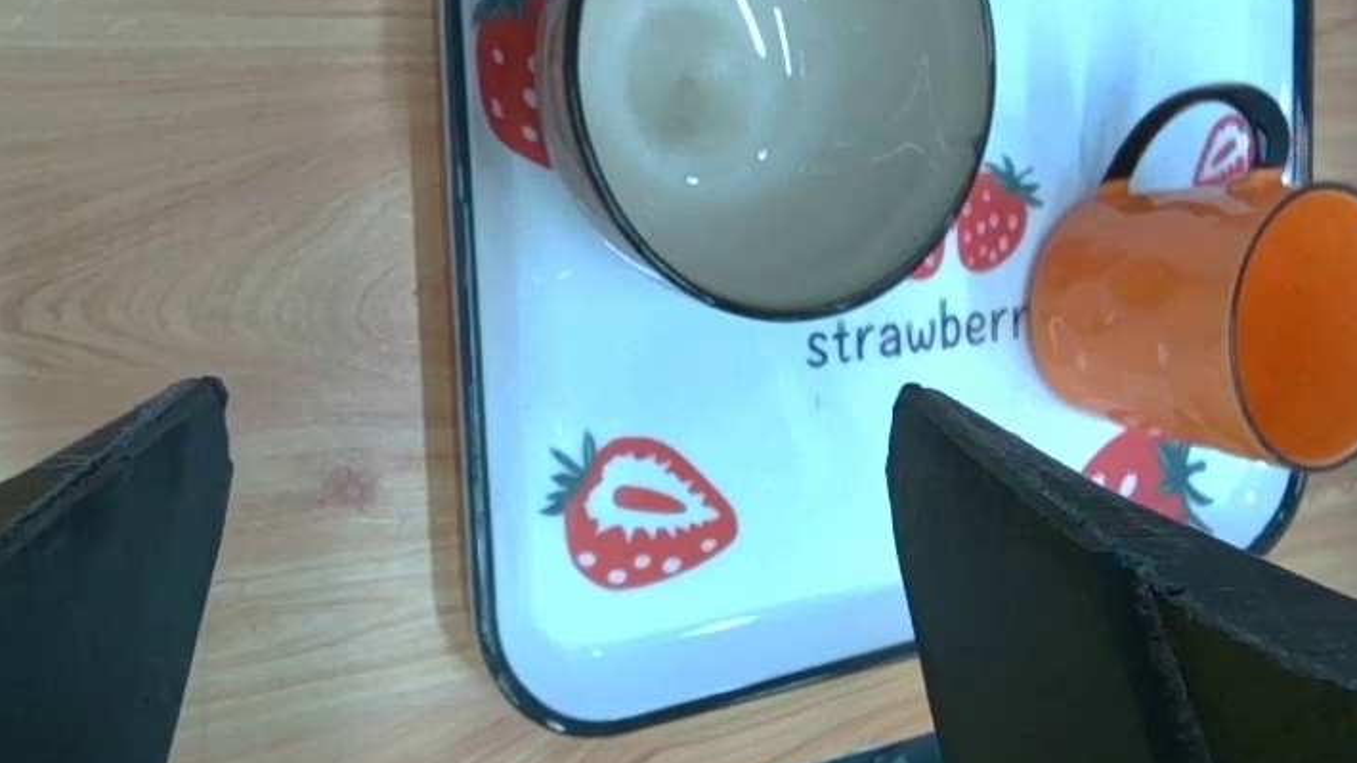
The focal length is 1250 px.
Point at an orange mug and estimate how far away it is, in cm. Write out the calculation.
Position in the image: (1222, 293)
Opposite edges: (1182, 441), (1282, 113)
Apparent size = √((1282 - 1182)² + (441 - 113)²) = 343 px
Actual size ≈ 10.7 cm
Depth = focal length · actual size / apparent size = 1250 · 10.7 / 343 = 39.0 cm
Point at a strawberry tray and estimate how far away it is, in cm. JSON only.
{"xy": [687, 586], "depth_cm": 38.6}
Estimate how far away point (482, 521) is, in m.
0.34
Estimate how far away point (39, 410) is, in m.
0.31
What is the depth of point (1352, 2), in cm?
51.4
